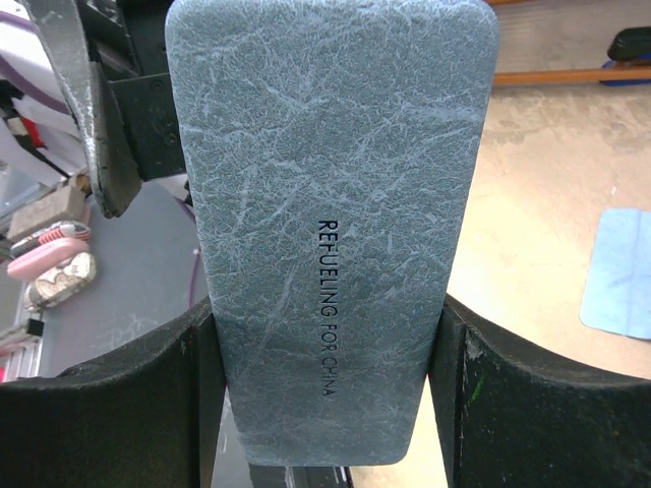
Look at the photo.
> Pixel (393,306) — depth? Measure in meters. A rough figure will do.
Approx. 0.11 meters.
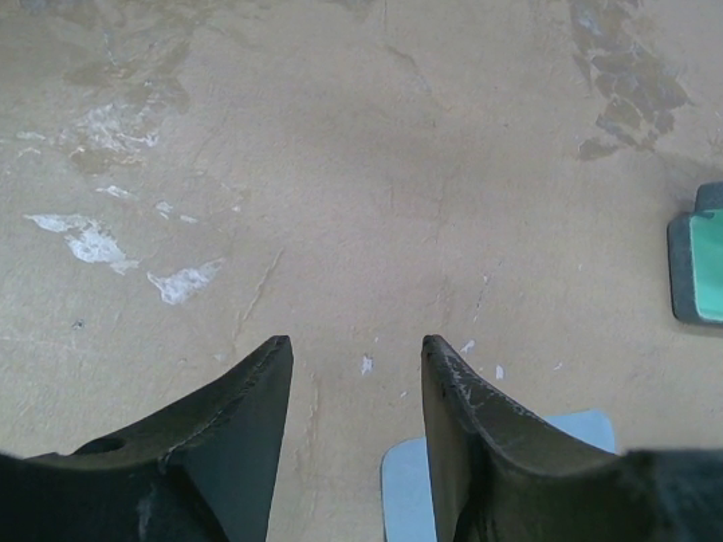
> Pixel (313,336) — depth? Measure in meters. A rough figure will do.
Approx. 0.23 meters.
